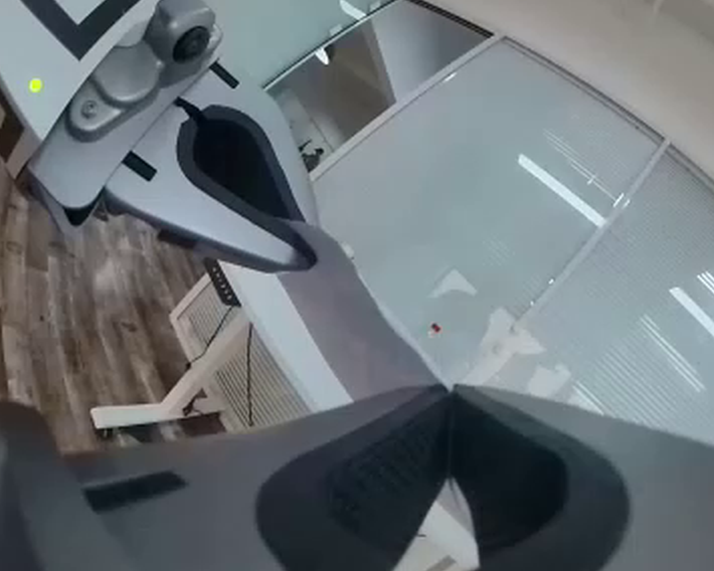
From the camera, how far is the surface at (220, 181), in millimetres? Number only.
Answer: 175
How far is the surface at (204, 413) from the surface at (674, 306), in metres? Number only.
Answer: 1.771
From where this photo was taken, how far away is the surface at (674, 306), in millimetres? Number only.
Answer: 699
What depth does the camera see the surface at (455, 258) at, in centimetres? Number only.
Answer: 105.6
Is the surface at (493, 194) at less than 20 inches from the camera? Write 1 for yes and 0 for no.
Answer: 0
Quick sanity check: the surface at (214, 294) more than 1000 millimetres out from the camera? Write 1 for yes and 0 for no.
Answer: 1
